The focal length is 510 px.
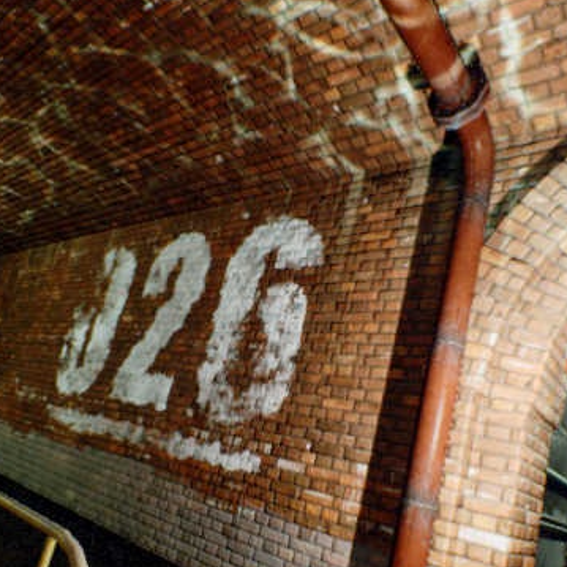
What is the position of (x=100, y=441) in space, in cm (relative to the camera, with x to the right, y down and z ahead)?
(-213, 186, 565)

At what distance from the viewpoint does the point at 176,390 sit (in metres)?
5.17

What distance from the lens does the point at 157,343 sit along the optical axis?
18.8ft

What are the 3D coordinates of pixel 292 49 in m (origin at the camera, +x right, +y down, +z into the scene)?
(0.07, -1.69, 4.08)

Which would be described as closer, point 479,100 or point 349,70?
point 479,100

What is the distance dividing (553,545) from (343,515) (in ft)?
15.0

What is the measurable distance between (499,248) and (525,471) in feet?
4.79

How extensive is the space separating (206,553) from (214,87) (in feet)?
13.1

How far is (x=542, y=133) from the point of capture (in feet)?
12.5

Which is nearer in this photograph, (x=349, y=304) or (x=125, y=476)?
(x=349, y=304)

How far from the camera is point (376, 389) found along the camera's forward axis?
146 inches

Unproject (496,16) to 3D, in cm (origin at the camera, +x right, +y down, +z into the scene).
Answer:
(130, -158, 336)

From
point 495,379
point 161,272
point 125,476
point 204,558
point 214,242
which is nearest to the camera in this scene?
point 495,379

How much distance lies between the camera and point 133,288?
657 cm

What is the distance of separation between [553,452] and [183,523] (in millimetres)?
4518

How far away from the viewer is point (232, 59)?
4342mm

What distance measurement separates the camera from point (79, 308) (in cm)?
730

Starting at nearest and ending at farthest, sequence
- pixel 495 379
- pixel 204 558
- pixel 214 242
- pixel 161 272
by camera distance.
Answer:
pixel 495 379
pixel 204 558
pixel 214 242
pixel 161 272

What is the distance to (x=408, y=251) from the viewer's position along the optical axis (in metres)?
4.09

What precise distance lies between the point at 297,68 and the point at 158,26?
1137 millimetres

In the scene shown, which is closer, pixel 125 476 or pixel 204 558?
pixel 204 558

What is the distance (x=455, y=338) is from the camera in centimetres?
315

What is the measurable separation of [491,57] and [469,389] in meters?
2.17
